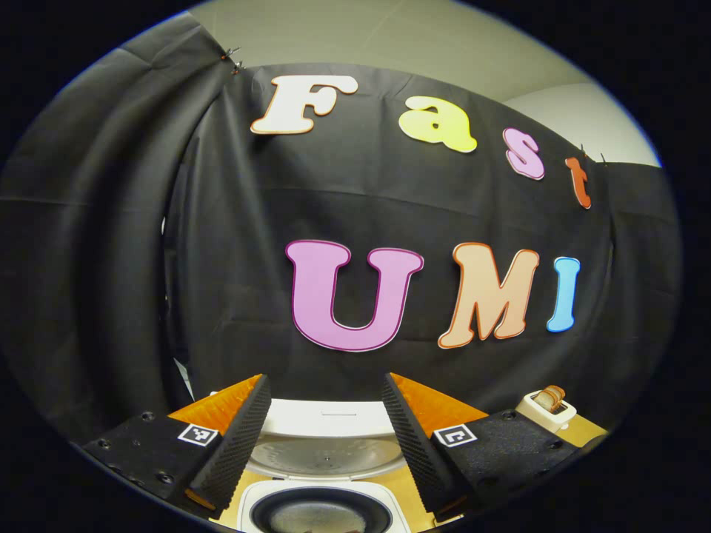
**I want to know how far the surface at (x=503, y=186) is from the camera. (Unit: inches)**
~21.2in

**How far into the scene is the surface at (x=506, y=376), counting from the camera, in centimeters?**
~56.7cm

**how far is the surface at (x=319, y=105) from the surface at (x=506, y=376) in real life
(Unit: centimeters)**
~107.5cm

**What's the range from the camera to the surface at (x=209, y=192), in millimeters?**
~443mm

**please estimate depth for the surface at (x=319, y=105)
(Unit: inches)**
~20.0in

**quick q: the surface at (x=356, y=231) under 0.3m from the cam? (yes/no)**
no

